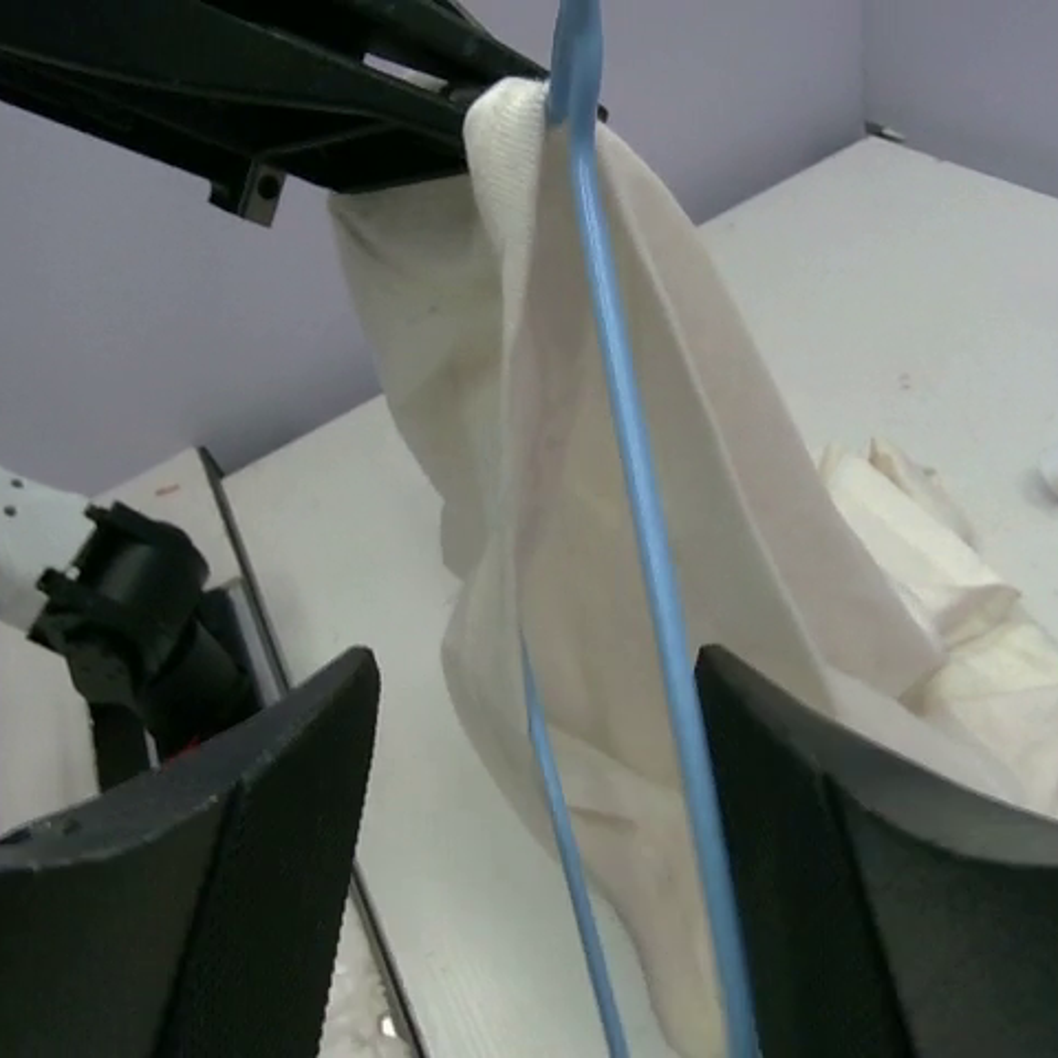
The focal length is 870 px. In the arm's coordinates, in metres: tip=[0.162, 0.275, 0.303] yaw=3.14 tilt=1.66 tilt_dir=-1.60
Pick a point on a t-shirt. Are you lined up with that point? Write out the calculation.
T-shirt: pixel (726, 530)
Going straight down, the gripper lands: below the picture
Offset right in the picture: about 0.035 m
Offset up in the picture: about 0.033 m
Picture right, in the arm's axes = (cos(yaw), sin(yaw)) = (cos(3.14), sin(3.14)) = (-1.000, 0.002)
Picture up, in the arm's axes = (-sin(yaw), cos(yaw)) = (-0.002, -1.000)
Move = offset right * picture right + offset up * picture up = 0.035 * (-1.000, 0.002) + 0.033 * (-0.002, -1.000) = (-0.035, -0.033) m
Goal = tip + move = (0.162, 0.275) + (-0.035, -0.033) = (0.127, 0.242) m
Distance to move = sqrt((-0.035)^2 + (-0.033)^2) = 0.048 m
Lined up (within 0.02 m)? 0.048 >= 0.02, so no
